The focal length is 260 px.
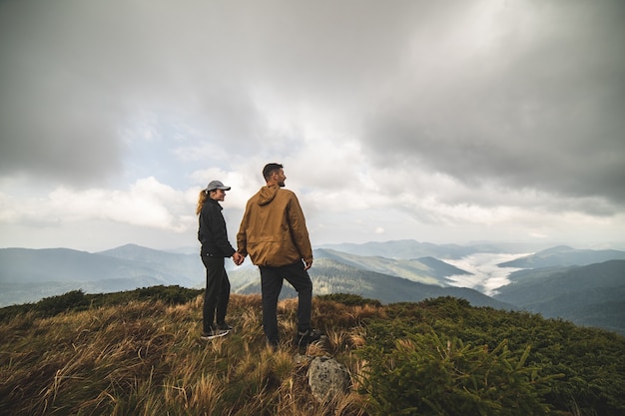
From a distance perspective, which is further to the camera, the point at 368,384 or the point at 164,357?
the point at 164,357

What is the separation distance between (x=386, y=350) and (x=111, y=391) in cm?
335

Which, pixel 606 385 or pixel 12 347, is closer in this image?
pixel 606 385

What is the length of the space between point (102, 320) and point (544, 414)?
6.28 meters

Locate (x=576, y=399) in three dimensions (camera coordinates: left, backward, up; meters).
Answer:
(-2.59, -2.52, -1.88)

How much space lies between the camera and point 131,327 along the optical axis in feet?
13.6

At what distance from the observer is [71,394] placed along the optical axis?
2.46 meters

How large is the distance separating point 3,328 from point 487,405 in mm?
7694

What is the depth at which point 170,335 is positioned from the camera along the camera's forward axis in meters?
4.24

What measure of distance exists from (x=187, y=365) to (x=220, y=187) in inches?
133

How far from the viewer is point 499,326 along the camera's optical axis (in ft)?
15.8

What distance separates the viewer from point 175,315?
618 centimetres

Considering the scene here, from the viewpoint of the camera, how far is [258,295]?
9.79m

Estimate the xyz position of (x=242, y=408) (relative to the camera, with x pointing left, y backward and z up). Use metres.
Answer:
(0.67, -2.43, -1.90)

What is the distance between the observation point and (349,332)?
16.4 feet

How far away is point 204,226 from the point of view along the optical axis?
205 inches

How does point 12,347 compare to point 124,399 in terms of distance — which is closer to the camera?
point 124,399

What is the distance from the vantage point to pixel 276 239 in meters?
4.21

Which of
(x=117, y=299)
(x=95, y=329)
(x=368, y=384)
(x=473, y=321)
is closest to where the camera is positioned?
(x=368, y=384)

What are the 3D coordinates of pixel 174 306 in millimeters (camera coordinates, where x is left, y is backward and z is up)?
(3944, -7320, -2819)

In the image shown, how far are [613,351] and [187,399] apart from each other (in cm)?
541

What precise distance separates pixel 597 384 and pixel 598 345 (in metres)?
1.56

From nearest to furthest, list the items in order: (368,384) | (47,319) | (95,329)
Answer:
(368,384)
(95,329)
(47,319)
